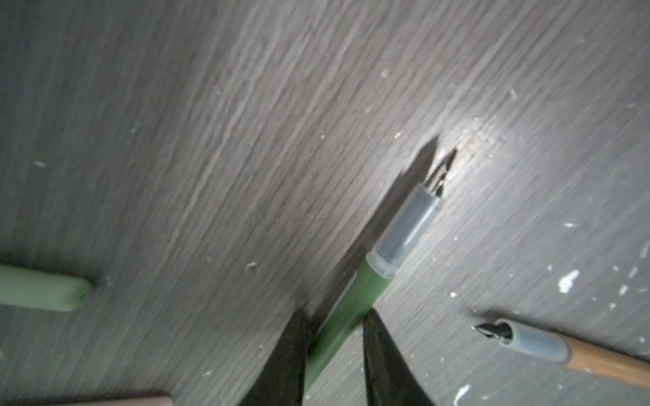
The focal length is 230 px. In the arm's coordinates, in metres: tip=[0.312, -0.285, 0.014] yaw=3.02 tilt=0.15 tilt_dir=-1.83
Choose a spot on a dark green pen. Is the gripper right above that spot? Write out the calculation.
Dark green pen: pixel (351, 302)
Going straight down, the gripper lands at: (331, 324)
Error right in the picture ≈ 0.007 m
Error up in the picture ≈ 0.015 m
Picture right, in the arm's axes = (cos(yaw), sin(yaw)) = (cos(3.02), sin(3.02)) = (-0.993, 0.121)
Picture up, in the arm's axes = (-sin(yaw), cos(yaw)) = (-0.121, -0.993)
Move = error right * picture right + error up * picture up = 0.007 * (-0.993, 0.121) + 0.015 * (-0.121, -0.993) = (-0.009, -0.014) m
Goal = tip + move = (0.312, -0.285) + (-0.009, -0.014) = (0.303, -0.299) m
Length of the move = sqrt((-0.009)^2 + (-0.014)^2) = 0.017 m
Lined up (within 0.02 m)? 0.017 < 0.02, so yes
